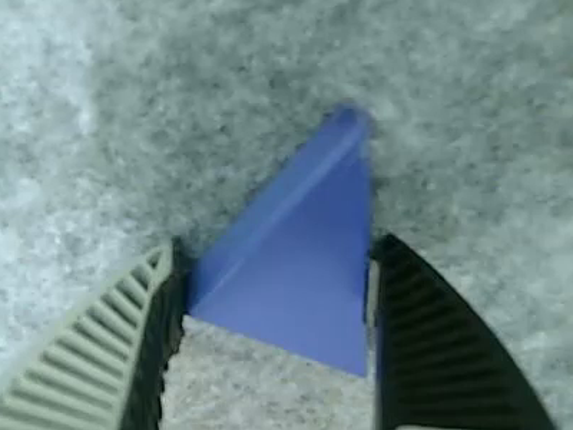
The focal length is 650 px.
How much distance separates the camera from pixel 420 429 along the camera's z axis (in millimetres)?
83

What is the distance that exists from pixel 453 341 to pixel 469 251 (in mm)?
33

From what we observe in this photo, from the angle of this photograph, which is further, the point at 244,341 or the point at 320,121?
the point at 244,341

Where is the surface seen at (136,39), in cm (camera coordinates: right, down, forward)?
(-2.1, -2.5, 8.9)

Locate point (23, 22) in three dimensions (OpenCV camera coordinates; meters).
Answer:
(-0.036, -0.026, 0.086)

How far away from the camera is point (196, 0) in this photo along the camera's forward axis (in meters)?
0.09

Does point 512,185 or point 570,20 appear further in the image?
point 512,185

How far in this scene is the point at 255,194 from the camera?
111mm

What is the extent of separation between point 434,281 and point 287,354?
4.3 cm

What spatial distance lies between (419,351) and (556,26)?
2.05 inches

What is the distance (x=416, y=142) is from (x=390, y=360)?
3.6 cm

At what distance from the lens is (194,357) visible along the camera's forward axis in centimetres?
13.8

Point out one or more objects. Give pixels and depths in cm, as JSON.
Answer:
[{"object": "dark blue triangle", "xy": [298, 264], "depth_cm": 11.3}, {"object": "table", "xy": [19, 6], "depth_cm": 8.4}, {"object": "violet triangle", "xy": [304, 227], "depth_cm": 10.8}]

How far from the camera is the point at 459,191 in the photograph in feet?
0.38

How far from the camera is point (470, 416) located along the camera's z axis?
85 mm

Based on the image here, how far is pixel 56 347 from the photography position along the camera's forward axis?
94 millimetres

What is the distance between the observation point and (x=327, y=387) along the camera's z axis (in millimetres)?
151
